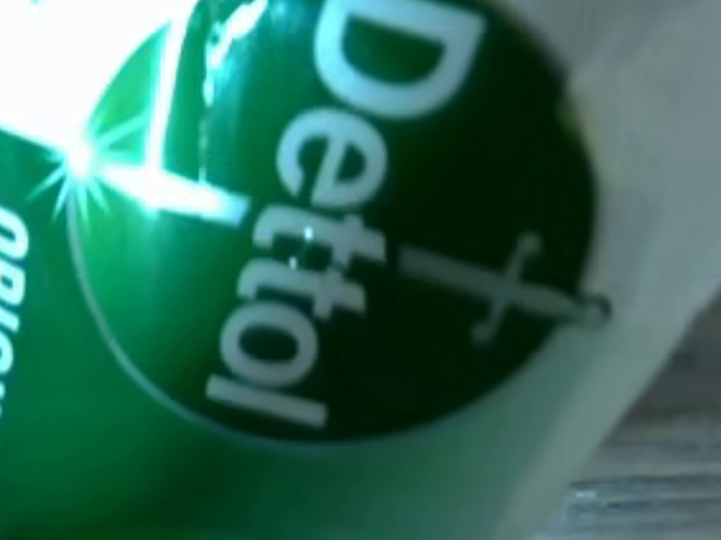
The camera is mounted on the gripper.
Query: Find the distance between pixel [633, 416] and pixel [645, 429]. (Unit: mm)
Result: 2 mm
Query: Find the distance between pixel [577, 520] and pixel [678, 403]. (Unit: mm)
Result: 20 mm
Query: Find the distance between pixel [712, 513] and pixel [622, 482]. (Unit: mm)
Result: 10 mm
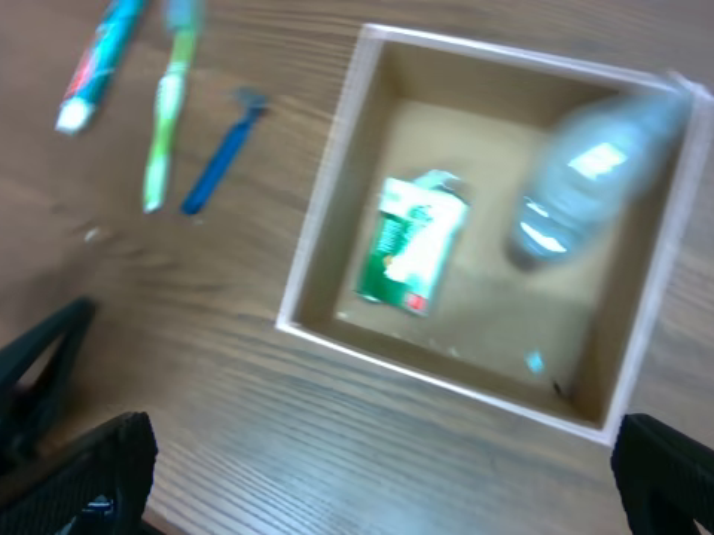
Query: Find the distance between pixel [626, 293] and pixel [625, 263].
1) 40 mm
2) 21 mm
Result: 1) 40 mm
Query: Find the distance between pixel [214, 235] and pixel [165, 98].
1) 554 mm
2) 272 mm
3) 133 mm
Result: 3) 133 mm
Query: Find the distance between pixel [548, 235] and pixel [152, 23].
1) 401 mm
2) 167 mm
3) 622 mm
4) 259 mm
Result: 1) 401 mm
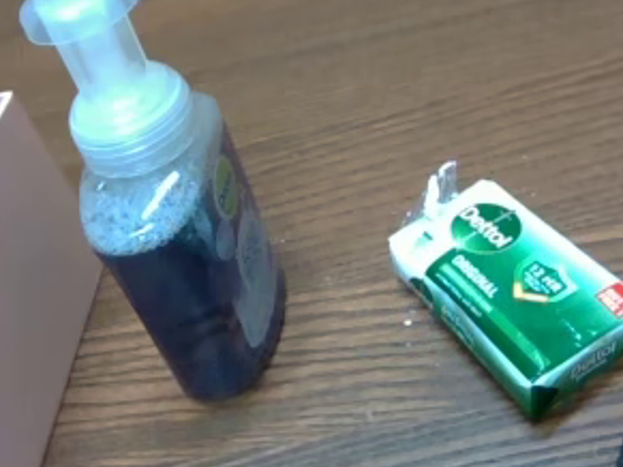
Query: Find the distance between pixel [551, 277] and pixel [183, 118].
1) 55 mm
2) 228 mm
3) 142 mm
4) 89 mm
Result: 3) 142 mm
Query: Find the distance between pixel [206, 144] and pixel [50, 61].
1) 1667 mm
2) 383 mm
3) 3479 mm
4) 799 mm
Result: 2) 383 mm
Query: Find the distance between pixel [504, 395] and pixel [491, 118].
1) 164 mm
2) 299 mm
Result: 1) 164 mm
